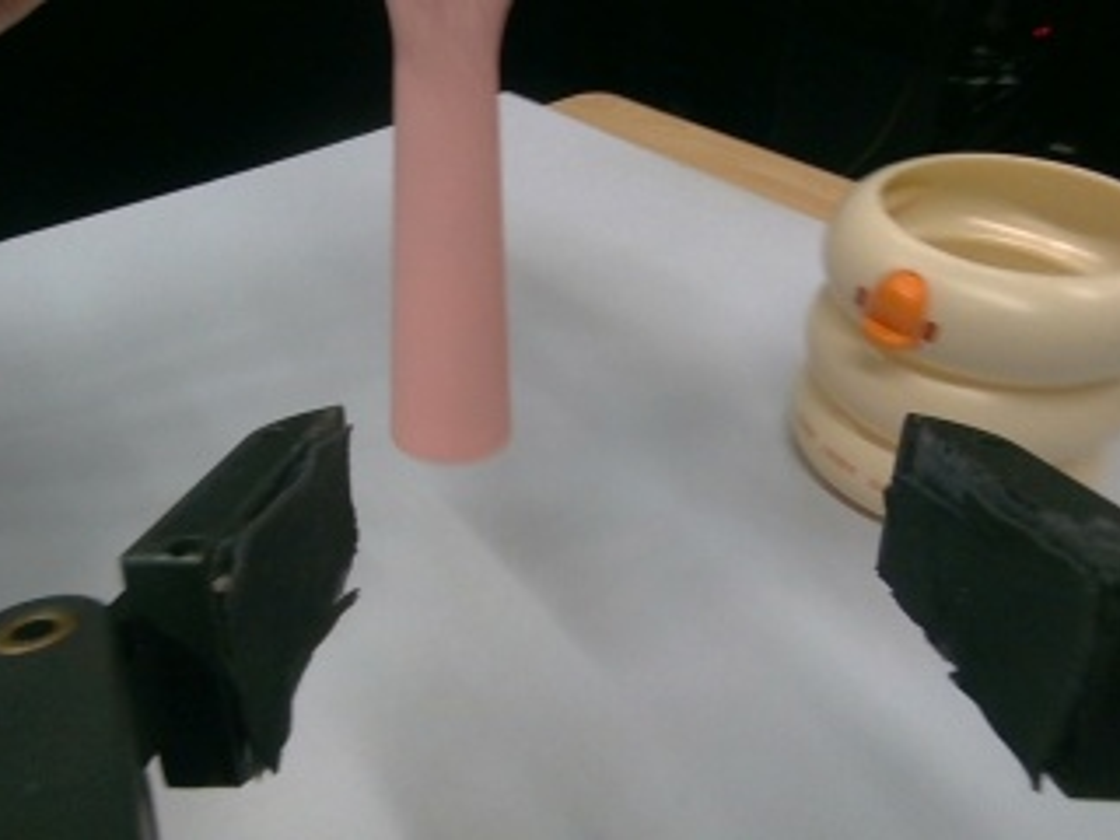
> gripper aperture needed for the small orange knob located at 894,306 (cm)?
1.5cm
